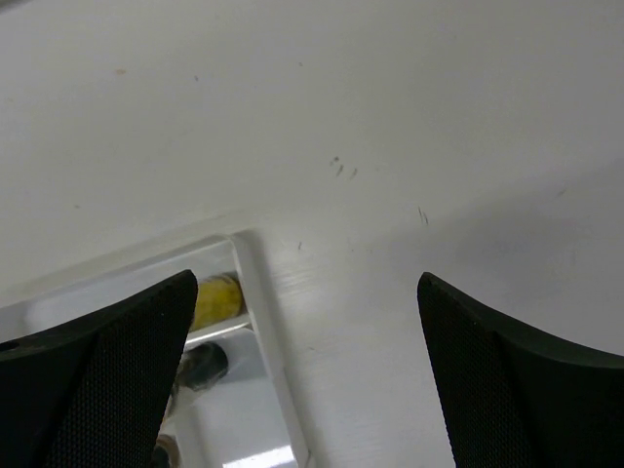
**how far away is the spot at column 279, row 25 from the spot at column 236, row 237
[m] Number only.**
0.216

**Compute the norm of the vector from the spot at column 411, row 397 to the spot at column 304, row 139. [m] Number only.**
0.259

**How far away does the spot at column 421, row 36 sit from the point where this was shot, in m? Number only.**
0.360

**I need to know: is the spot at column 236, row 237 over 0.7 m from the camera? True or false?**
false

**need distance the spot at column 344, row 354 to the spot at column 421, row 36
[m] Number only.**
0.308

